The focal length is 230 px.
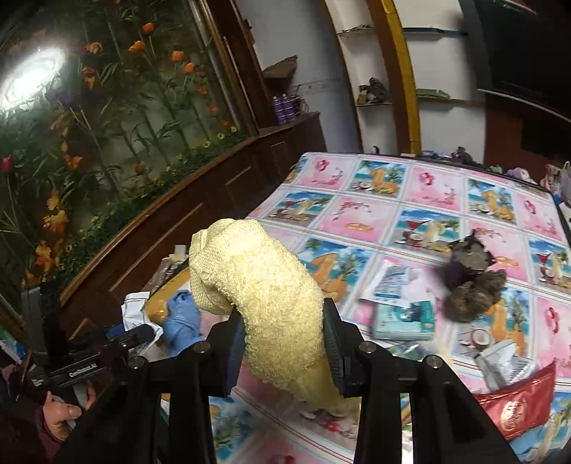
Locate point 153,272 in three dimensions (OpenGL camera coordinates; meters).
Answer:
(-0.659, -0.193, -0.988)

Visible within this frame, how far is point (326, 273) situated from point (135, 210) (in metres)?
0.986

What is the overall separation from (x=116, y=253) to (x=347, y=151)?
1745 millimetres

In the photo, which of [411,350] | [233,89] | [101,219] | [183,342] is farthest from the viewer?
[233,89]

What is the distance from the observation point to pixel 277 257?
11.6cm

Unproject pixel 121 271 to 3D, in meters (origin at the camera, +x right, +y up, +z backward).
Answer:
(-0.766, -0.172, -0.855)

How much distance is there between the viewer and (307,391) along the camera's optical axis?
0.098 meters

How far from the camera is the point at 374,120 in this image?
136.8 cm

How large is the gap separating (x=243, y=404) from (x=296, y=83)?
1956 mm

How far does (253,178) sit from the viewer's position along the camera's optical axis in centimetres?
146.1

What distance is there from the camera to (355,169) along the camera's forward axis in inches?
22.21

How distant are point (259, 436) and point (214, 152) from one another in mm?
1323

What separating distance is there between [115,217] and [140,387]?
111.0 centimetres

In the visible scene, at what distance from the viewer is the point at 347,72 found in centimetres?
112.3

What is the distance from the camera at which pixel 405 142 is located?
129.5cm

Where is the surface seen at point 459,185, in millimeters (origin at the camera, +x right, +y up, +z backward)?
(403, 115, -408)

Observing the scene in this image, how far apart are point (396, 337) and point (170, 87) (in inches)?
54.87

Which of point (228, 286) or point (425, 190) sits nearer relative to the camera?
point (228, 286)

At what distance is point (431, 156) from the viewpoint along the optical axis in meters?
1.216

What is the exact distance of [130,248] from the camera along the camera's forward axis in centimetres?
88.6

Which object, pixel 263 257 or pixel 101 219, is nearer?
pixel 263 257

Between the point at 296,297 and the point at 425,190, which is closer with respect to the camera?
the point at 296,297

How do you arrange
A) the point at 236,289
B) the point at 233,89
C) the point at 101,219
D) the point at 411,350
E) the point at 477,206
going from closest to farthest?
1. the point at 236,289
2. the point at 411,350
3. the point at 477,206
4. the point at 101,219
5. the point at 233,89
